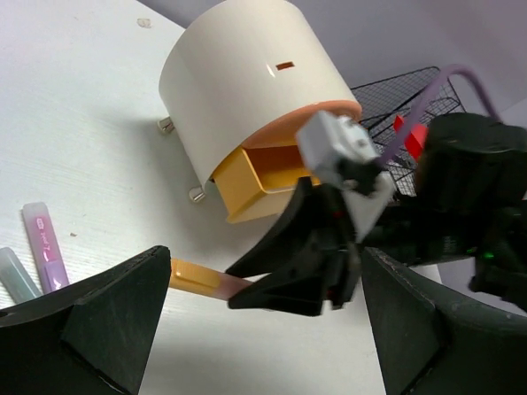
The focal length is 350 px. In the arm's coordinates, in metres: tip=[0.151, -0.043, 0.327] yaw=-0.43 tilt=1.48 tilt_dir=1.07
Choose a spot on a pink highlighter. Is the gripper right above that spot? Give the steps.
Pink highlighter: pixel (51, 272)
Where the gripper would land: (83, 361)
Offset right in the image ≈ -0.059 m
Offset up in the image ≈ 0.080 m
Image right, in the arm's axes = (cos(yaw), sin(yaw)) = (cos(-0.43), sin(-0.43)) = (0.909, -0.417)
Image up, in the arm's axes = (-sin(yaw), cos(yaw)) = (0.417, 0.909)
Move = offset right × image right + offset up × image up = -0.059 × (0.909, -0.417) + 0.080 × (0.417, 0.909) = (-0.020, 0.097) m
Target = tip + move = (0.151, -0.043) + (-0.020, 0.097) = (0.131, 0.054) m
Length of the move = √((-0.020)² + 0.097²) = 0.099 m
Lined up (within 0.02 m)? 0.099 ≥ 0.02, so no
